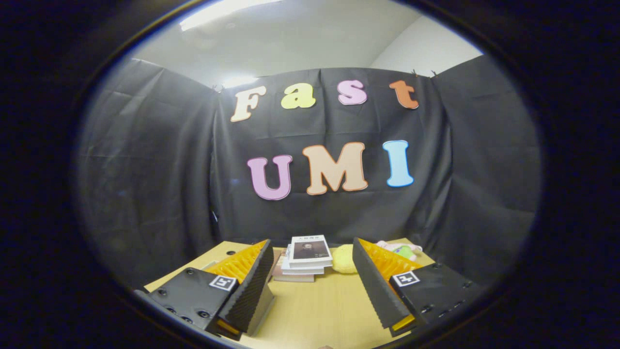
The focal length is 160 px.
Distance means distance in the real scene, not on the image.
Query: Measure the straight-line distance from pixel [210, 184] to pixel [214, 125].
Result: 0.558m.
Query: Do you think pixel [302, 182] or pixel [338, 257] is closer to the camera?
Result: Pixel [338, 257].
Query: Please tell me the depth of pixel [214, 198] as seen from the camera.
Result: 1.018m.
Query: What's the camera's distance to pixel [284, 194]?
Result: 1.013m.
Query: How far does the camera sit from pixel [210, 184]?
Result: 1.017m.
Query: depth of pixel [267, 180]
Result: 1.026m.
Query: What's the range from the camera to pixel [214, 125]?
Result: 1.048m.
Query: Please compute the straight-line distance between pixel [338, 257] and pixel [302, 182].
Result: 0.569m.
